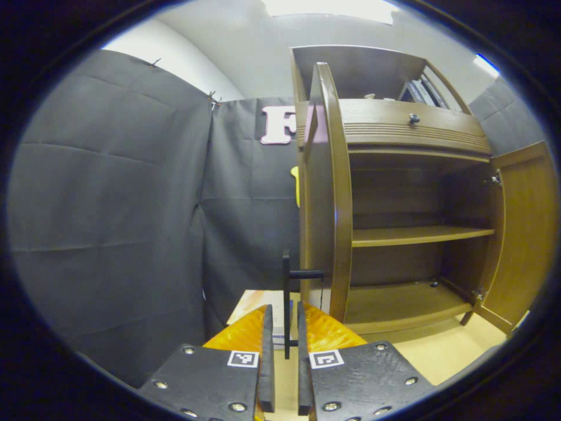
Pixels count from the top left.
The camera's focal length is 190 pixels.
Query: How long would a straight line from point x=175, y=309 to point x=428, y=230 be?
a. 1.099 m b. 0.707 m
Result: a
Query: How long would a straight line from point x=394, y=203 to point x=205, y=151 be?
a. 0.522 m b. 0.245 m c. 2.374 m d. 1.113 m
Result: d
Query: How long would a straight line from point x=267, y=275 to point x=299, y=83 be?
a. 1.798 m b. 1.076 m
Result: b
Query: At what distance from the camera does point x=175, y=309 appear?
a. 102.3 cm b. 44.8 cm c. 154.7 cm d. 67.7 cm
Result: d
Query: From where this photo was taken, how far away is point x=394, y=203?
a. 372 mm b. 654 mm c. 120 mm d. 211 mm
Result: b
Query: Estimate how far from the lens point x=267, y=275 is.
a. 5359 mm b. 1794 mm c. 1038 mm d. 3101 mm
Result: c
